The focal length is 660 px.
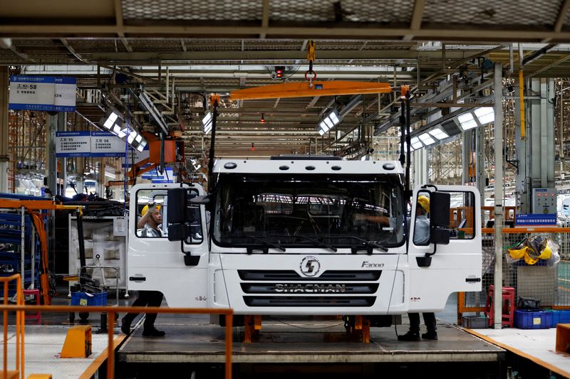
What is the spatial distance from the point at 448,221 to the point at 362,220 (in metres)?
1.03

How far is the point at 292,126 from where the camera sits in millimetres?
21453

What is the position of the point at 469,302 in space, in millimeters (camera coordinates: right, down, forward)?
(3219, 1972, 11477)

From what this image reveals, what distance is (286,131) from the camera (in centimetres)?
2277

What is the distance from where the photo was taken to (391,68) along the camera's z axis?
44.4ft

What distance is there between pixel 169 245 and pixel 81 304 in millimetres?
3348

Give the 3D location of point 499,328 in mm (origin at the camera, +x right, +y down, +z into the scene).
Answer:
(3449, 2231, 10586)

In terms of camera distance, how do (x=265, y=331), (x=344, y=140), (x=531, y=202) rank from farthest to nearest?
(x=344, y=140) → (x=531, y=202) → (x=265, y=331)

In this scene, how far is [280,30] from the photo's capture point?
18.2 feet

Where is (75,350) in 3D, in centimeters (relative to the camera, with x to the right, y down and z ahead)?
(-259, 200, 815)

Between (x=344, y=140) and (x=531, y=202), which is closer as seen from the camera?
(x=531, y=202)

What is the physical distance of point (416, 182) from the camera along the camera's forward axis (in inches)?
1096

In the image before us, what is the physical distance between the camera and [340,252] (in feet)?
25.7

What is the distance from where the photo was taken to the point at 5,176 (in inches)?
696

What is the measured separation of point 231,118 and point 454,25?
14.5 meters

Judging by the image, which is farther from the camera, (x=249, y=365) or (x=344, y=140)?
(x=344, y=140)

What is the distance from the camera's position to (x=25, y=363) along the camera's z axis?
7.93 metres

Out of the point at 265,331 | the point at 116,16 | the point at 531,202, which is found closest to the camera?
the point at 116,16

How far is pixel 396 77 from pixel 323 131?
15.8 ft

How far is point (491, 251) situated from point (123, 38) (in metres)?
7.47

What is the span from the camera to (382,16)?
221 inches

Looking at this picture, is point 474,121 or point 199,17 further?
point 474,121

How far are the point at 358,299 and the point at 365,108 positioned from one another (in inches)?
391
